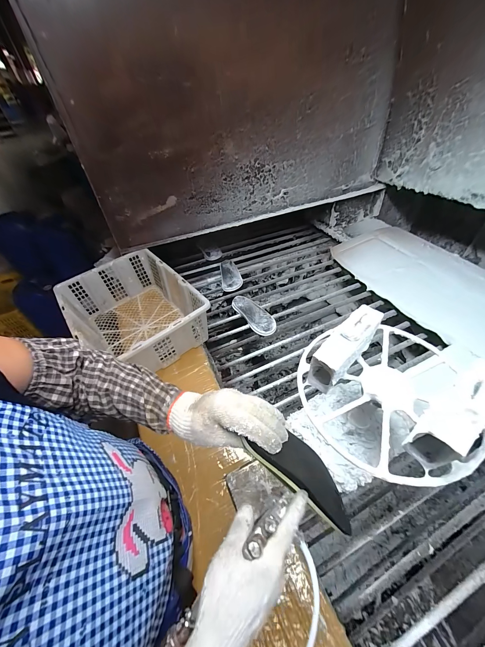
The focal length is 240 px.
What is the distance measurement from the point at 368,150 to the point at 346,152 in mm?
135

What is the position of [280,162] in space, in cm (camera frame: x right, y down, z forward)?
(15.7, -66.1, 100.1)

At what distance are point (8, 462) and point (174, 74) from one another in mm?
832

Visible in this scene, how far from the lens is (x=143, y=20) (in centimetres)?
48.3

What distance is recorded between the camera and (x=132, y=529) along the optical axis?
27.5 centimetres

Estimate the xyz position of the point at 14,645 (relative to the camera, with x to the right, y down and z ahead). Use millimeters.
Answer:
(-148, 209, 158)

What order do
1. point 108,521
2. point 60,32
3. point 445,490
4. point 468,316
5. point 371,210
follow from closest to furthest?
point 108,521, point 60,32, point 468,316, point 445,490, point 371,210

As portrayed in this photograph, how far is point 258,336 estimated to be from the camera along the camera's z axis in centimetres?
88.8

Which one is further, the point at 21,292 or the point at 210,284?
the point at 21,292

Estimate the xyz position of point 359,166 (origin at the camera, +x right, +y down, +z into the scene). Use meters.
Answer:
(0.553, -0.743, 1.155)

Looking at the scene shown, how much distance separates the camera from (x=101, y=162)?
763 mm

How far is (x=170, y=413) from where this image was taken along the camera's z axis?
14.16 inches

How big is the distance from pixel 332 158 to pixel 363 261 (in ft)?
1.530

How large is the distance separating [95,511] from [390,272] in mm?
1214

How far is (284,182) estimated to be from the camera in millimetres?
1063

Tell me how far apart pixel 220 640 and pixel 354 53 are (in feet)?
4.655

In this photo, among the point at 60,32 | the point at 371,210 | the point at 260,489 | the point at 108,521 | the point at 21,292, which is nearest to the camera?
the point at 108,521

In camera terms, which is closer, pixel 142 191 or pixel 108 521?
pixel 108 521

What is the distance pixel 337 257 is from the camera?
117.9 cm

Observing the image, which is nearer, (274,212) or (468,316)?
(468,316)

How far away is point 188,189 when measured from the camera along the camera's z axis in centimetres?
92.3

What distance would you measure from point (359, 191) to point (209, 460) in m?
1.380

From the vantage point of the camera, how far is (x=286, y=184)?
1.070 m
